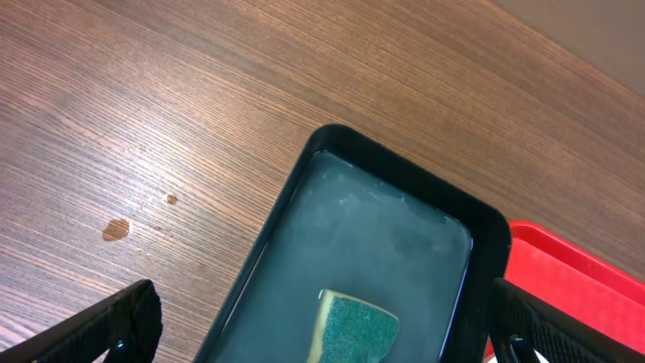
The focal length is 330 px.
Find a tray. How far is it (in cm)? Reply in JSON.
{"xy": [377, 235], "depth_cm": 28.0}
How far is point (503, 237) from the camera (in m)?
0.270
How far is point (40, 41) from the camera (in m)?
0.259
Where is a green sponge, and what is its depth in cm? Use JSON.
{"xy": [357, 328], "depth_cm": 25.3}
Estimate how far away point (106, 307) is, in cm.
7.5
